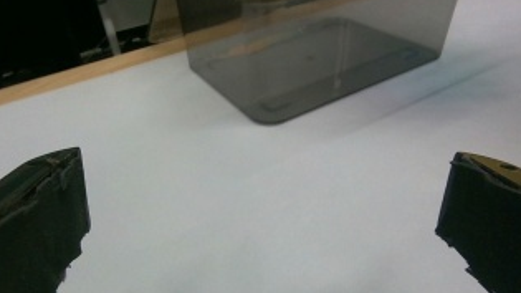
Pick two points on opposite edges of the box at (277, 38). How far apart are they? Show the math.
True size ≈ 25.1 cm
Edges: (186, 38), (444, 38)
Size in pixels = 444 - 186 = 258 px
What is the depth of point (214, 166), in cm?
26.6
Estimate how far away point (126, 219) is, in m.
0.233
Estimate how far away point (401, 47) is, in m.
0.322
